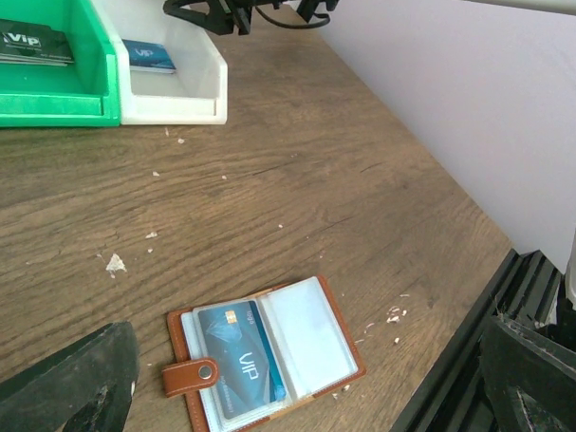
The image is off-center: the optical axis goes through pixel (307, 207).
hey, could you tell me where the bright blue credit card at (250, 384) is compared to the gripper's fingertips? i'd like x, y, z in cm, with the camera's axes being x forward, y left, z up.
(19.7, 4.6, -10.5)
